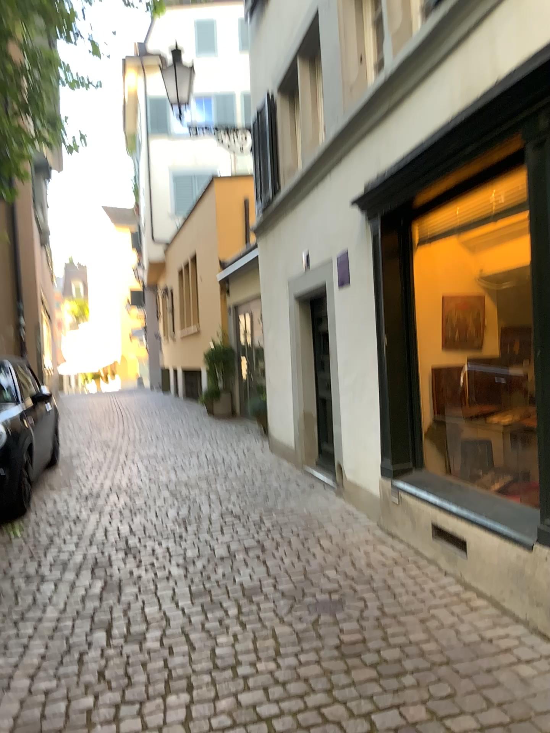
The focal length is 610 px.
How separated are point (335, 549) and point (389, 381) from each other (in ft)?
3.99

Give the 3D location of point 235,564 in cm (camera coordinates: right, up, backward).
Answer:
(-23, -124, -367)

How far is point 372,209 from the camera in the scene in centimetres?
415

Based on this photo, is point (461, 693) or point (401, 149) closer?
point (461, 693)

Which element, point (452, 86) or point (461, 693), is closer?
point (461, 693)

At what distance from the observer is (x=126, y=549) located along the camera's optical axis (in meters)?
4.07

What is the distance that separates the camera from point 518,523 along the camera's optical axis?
2809 millimetres

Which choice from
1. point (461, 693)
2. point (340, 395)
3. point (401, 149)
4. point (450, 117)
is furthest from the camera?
point (340, 395)

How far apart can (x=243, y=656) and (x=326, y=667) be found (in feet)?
1.20

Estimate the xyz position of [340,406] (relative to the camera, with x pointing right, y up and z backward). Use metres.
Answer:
(0.54, -0.39, -4.95)

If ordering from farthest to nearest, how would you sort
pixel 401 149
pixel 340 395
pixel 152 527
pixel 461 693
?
pixel 340 395 > pixel 152 527 > pixel 401 149 > pixel 461 693

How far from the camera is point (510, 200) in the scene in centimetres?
324

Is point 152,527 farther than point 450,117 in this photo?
Yes

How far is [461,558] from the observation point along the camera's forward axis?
3293 mm

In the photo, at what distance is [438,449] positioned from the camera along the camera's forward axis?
4.29m

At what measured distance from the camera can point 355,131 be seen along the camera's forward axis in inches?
174

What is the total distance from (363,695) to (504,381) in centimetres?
269

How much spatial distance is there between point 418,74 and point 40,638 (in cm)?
360

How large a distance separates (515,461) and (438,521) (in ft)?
3.75

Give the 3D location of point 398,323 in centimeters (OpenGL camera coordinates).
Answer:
(86, 24, -421)

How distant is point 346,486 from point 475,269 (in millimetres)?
1991

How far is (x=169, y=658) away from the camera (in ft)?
8.57

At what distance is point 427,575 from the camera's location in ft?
10.8
